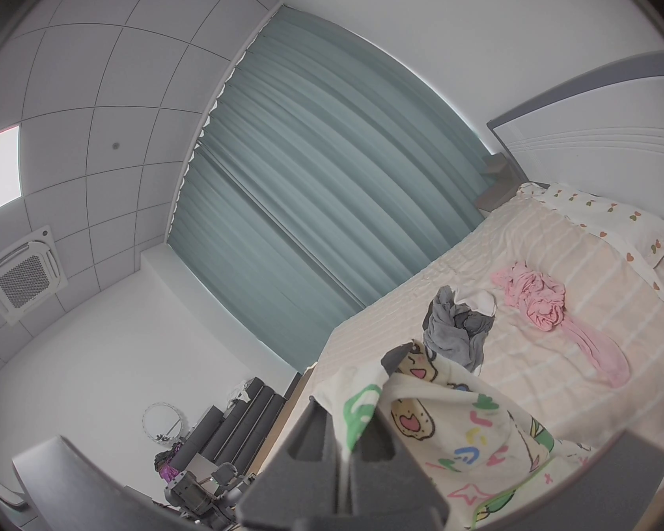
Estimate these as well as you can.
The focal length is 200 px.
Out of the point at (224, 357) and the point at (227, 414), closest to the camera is the point at (227, 414).
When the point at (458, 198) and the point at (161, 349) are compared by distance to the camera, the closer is the point at (458, 198).
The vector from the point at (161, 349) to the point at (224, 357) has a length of three feet.
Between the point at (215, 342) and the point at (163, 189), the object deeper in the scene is the point at (215, 342).
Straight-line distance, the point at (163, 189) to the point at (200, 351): seven feet.
